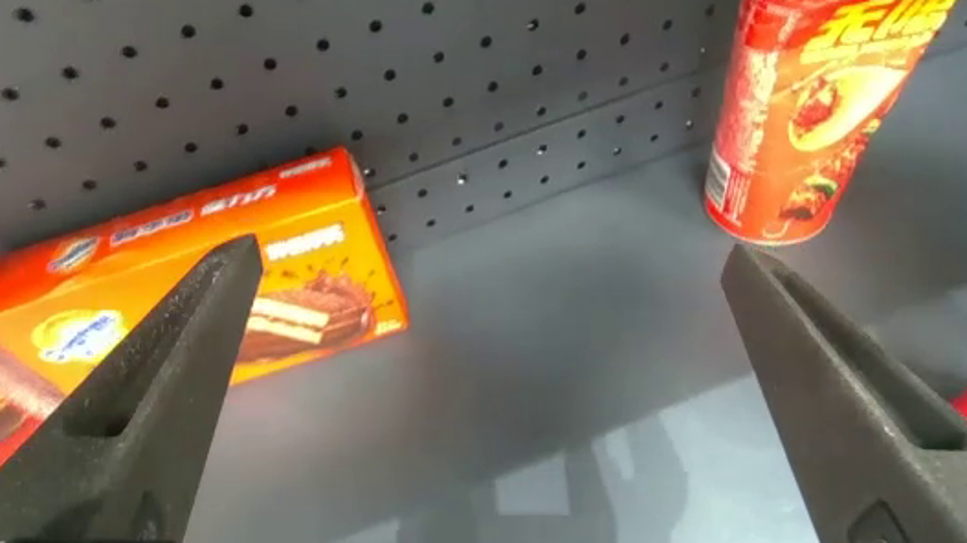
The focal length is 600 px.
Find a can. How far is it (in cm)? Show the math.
Pixel: (821, 85)
Endpoints: (738, 29), (884, 114)
Span in pixels = √((884 − 738)² + (114 − 29)²) = 169 px
Real span ≈ 8.0 cm
Depth = focal length × real span / span in pixels = 600 × 8.0 / 169 = 28.4 cm
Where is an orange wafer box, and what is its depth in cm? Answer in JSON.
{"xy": [294, 208], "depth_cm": 26.8}
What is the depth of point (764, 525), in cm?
26.5
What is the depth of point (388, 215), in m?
0.351
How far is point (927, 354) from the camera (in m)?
0.295
